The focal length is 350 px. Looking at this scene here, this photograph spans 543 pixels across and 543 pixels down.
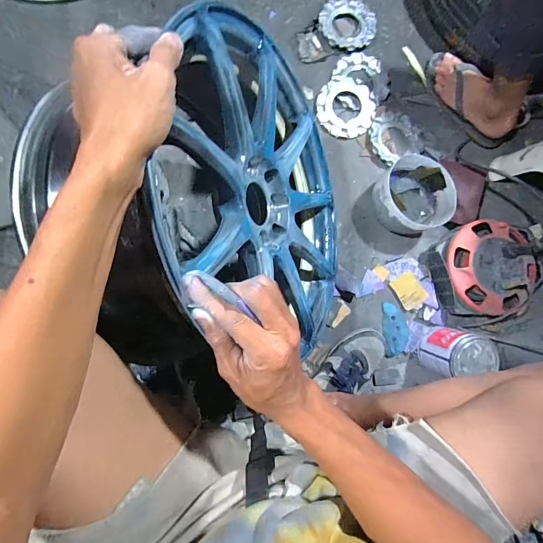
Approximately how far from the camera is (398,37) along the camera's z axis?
849 mm

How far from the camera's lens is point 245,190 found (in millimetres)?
444

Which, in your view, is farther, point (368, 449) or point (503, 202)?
point (503, 202)

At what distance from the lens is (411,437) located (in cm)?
44.4

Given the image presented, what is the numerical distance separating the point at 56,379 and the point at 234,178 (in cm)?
24.7

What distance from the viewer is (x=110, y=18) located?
74.1 cm

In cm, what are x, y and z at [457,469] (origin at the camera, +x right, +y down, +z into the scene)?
(21.7, 23.1, 40.5)

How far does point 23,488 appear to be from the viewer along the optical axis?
0.218m

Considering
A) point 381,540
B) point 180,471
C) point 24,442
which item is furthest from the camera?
point 180,471

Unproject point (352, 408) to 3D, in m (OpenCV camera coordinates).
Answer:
(0.137, 0.230, 0.584)

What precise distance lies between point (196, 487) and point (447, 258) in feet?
2.058

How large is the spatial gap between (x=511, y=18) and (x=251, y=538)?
85.6cm

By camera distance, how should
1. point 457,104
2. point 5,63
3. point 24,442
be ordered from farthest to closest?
point 457,104, point 5,63, point 24,442

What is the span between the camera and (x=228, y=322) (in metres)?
0.277

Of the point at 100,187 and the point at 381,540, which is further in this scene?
the point at 381,540

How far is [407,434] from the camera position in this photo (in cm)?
44.8

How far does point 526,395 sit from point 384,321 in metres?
0.366

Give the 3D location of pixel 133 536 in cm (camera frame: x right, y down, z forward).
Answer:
(-12.4, 23.6, 30.9)

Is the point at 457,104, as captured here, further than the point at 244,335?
Yes

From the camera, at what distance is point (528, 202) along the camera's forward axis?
816 mm

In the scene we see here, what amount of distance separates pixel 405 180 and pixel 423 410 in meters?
0.479

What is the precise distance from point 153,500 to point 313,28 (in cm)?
95.0

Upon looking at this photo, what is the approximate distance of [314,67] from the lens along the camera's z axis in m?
0.797
